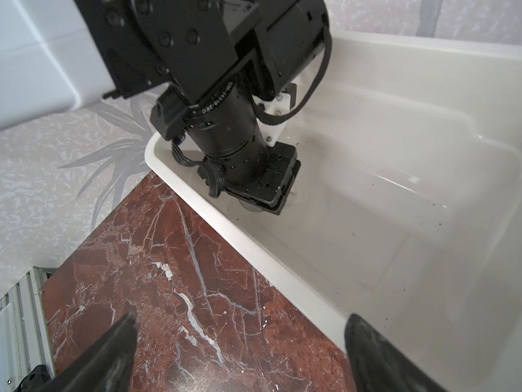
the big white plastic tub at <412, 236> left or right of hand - Right.
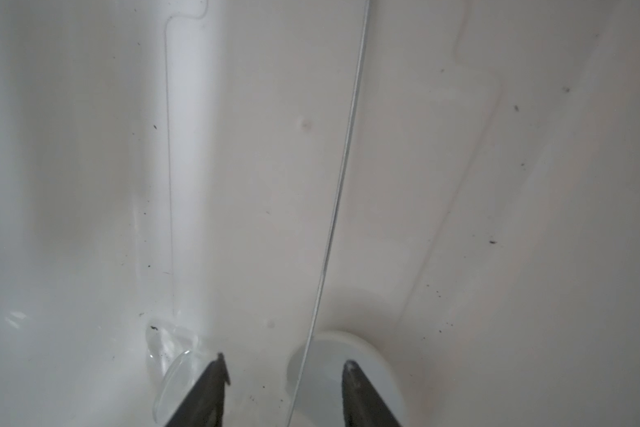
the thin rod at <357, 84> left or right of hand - Right.
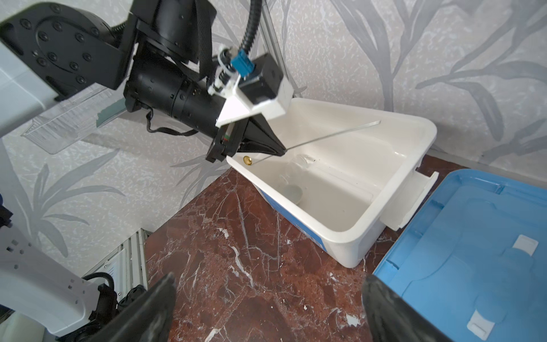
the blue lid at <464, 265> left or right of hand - Right.
